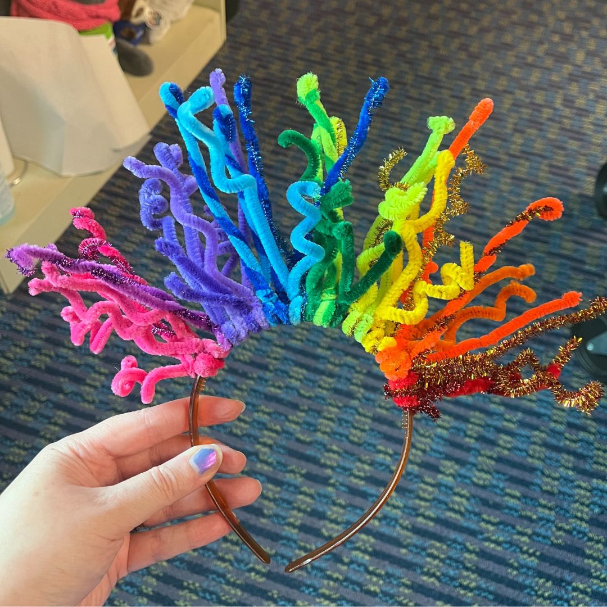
Could you tell me the width of the brown plastic headband near (333, 541), in cm?
11.8
Can I get the width of the pipe cleaner headband near (309, 265), in cm?
31.9
Find the distance between the pipe cleaner headband near (309, 265) and the camera. In cm, please.
51.4
